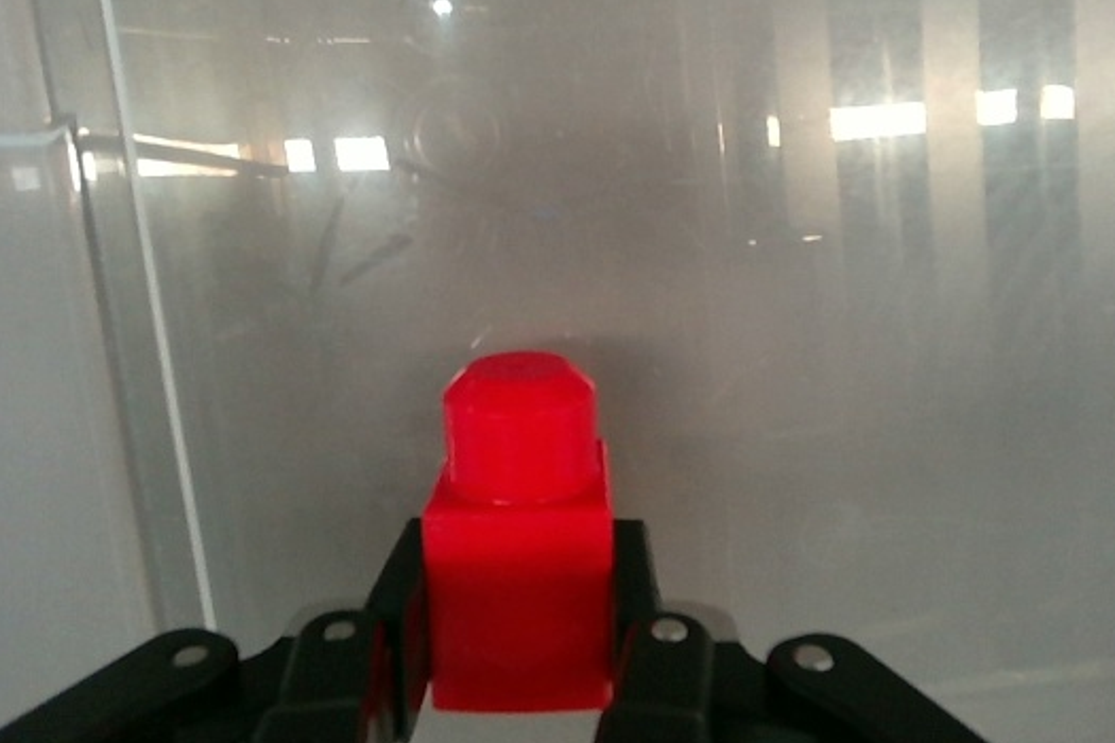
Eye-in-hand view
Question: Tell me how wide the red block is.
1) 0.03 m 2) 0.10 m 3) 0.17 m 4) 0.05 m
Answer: 1

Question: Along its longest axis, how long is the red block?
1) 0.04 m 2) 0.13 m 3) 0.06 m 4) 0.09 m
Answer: 3

